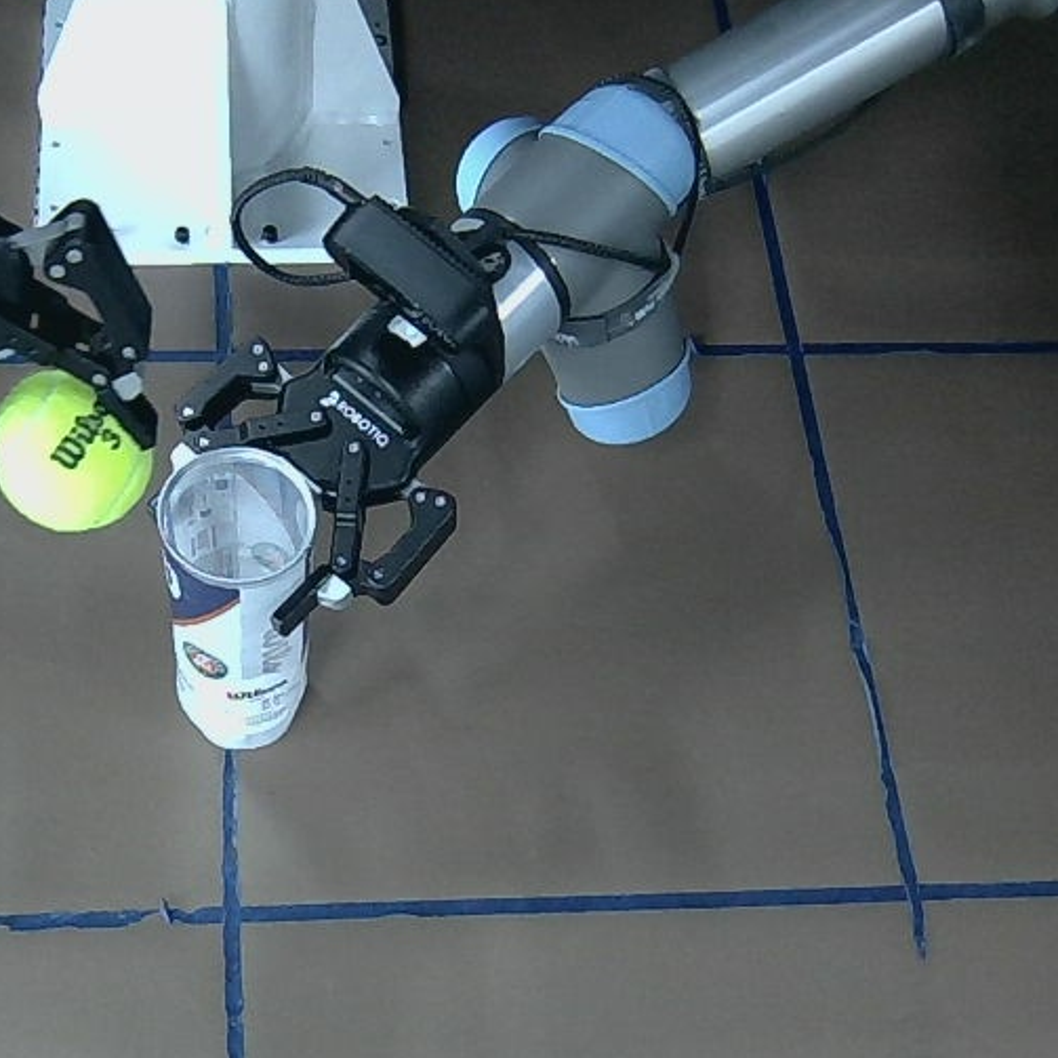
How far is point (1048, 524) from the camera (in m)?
0.972
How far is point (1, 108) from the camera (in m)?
1.080
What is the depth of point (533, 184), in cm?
71.9
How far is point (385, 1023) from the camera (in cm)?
81.2
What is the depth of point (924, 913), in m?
0.851
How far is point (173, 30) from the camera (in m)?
0.941
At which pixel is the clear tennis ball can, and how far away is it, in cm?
(236, 526), 77.2 cm
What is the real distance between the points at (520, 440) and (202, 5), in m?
0.338
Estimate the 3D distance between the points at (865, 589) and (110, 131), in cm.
62.4
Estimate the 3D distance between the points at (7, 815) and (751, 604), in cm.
48.6
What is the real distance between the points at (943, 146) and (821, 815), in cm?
58.1
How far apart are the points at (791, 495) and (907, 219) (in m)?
0.269
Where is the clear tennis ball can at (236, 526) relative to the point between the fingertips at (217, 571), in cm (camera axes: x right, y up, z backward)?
0.6, 3.0, -5.2
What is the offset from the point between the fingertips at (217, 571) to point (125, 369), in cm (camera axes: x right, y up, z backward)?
-2.8, 6.8, 12.6
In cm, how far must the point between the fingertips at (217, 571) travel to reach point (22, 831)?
22.7
